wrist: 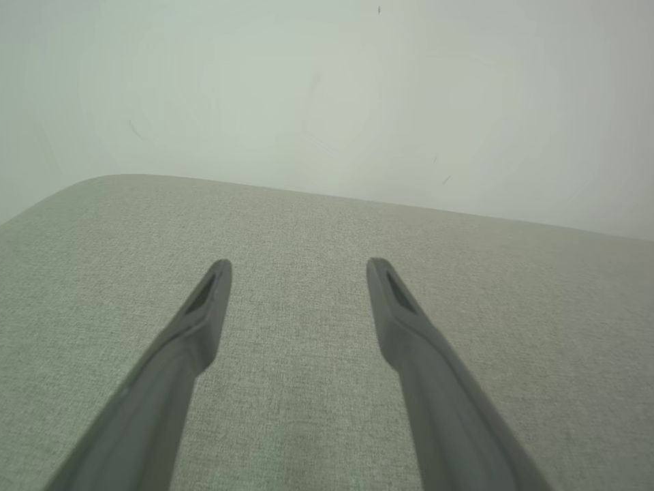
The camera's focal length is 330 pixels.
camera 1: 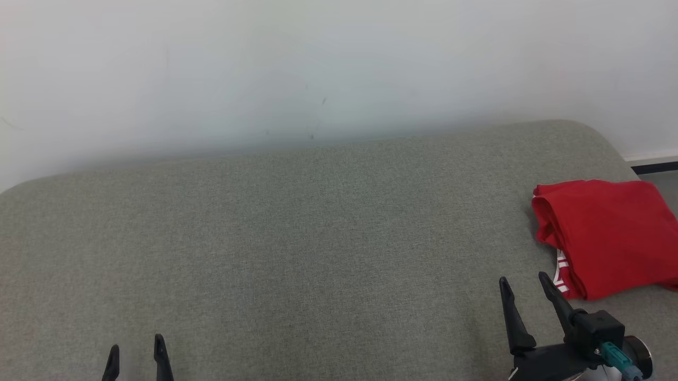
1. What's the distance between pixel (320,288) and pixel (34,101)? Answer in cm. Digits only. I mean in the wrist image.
65.3
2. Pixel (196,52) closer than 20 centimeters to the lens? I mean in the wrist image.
No
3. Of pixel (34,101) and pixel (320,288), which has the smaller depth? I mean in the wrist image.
pixel (320,288)
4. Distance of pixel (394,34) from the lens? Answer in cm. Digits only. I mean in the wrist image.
52.6
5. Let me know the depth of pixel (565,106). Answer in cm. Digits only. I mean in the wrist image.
58.7
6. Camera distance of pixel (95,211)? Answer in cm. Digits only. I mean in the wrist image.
34.2
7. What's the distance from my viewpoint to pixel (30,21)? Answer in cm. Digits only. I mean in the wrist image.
47.8
